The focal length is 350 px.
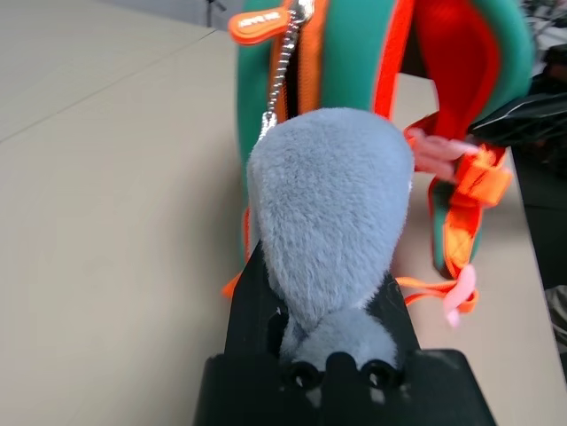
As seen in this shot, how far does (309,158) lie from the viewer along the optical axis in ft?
0.32

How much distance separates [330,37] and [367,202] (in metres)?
0.10

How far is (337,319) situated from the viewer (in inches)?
3.02

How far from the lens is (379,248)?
0.286ft

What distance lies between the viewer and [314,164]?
0.10 metres

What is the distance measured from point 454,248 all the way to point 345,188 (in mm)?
168

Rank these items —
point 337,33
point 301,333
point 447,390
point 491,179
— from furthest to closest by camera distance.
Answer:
point 491,179, point 337,33, point 301,333, point 447,390

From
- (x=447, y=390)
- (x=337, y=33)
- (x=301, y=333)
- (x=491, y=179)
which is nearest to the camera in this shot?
(x=447, y=390)

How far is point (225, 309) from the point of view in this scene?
0.27m

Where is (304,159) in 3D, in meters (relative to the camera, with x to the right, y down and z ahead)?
(0.006, -0.015, 0.099)

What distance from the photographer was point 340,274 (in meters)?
0.08

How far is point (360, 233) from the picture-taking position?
0.09m

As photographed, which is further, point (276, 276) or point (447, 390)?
point (276, 276)

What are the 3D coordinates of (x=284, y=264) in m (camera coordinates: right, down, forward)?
(0.000, 0.013, 0.088)

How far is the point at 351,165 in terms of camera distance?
0.09 metres

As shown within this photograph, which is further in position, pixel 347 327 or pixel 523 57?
pixel 523 57

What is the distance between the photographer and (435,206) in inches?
9.54

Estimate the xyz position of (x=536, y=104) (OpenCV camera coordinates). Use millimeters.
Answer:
(148, -64, 205)

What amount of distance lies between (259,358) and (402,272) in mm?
281

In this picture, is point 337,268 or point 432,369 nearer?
point 432,369

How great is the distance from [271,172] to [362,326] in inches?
1.95

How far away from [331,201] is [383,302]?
0.03 m

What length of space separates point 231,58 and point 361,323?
0.66 m
